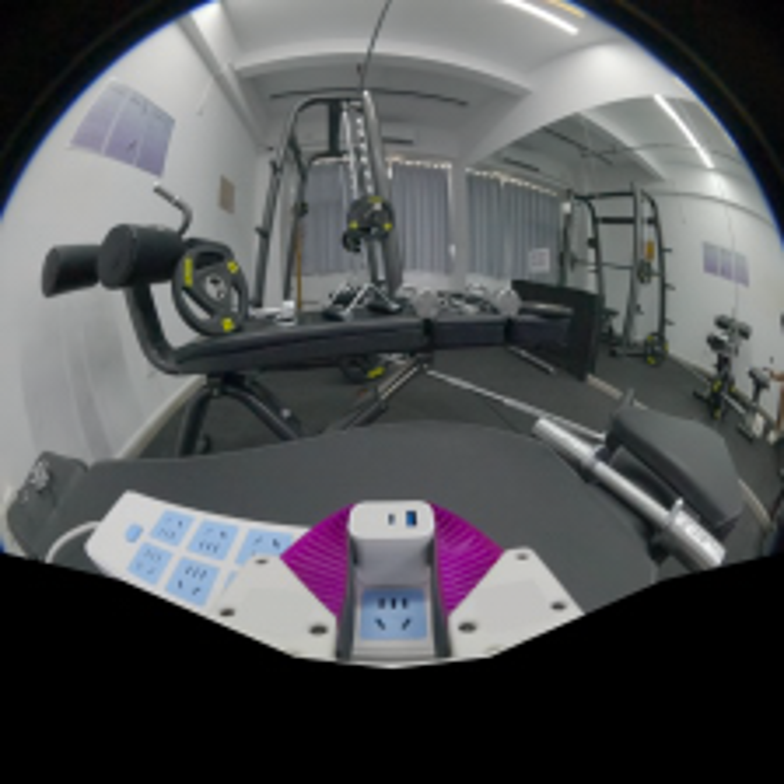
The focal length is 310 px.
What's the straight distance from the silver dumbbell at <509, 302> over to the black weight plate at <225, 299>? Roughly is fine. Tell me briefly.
Roughly 76 centimetres.
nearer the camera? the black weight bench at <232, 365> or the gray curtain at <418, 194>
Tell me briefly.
Closer: the black weight bench
